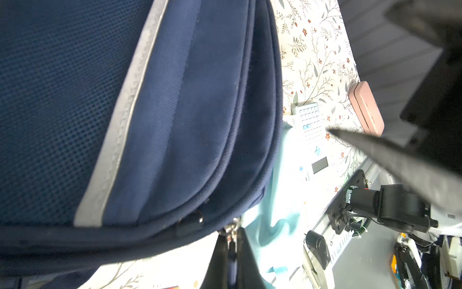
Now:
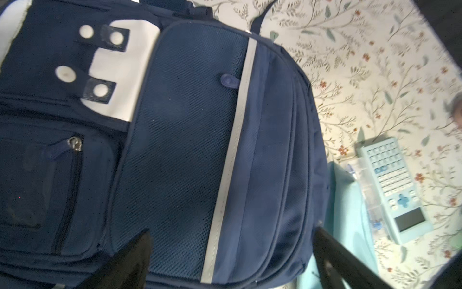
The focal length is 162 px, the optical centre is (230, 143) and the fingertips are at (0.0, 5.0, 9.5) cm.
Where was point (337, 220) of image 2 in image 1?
[277, 160]
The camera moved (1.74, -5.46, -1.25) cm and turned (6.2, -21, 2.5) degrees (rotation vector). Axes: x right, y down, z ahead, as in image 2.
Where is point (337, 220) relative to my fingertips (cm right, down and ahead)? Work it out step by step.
In image 1: (277, 160)
Lens distortion: small, but non-square pixels can throw off triangulation
Depth ≈ 23.4 cm
Right of the camera ≈ 15.5 cm
Down from the camera ≈ 10.4 cm
From the fingertips = (right, down, depth) - fingertips = (15.5, 10.4, 23.4) - (0.0, 5.0, 9.5) = (15.5, 5.4, 13.9) cm
Would the fingertips close on that exact spot? no
